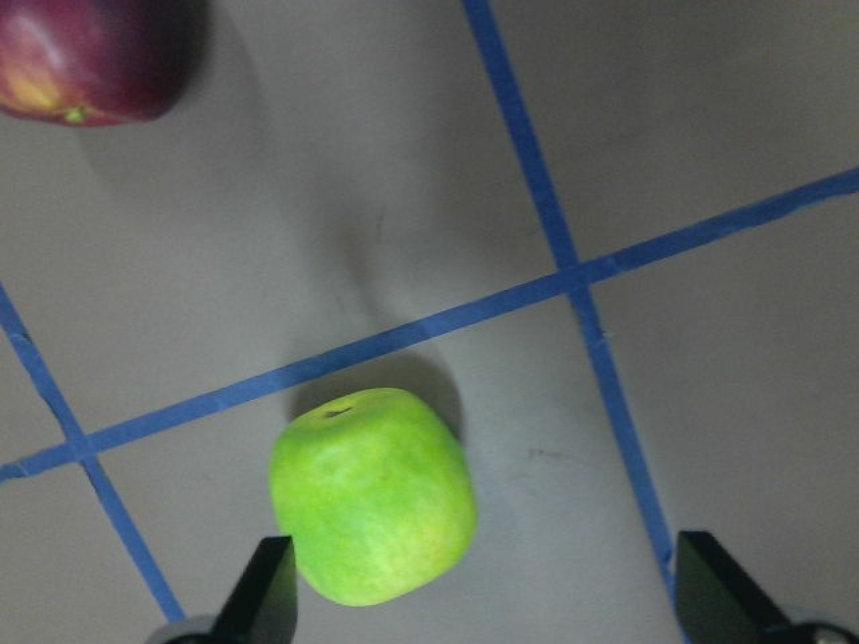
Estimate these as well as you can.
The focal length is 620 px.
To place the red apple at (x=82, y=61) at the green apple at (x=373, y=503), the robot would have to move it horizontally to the right in the image.
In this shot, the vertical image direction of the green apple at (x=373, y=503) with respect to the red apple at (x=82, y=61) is down.
